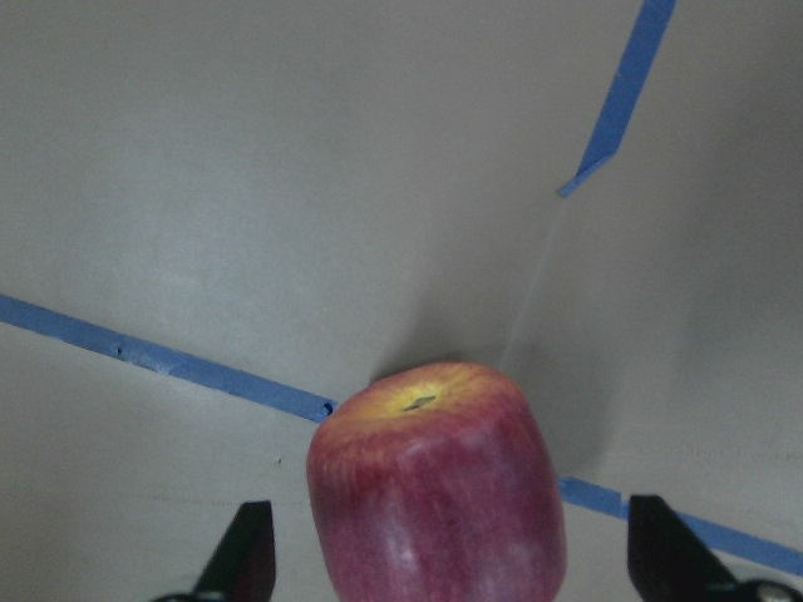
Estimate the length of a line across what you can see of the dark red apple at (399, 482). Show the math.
Real size ≈ 7.1 cm
Edge pixels: (309, 482), (556, 482)
Size in pixels = 556 - 309 = 247 px
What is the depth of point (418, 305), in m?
0.201
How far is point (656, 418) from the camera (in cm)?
20.6
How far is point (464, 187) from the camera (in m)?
0.193
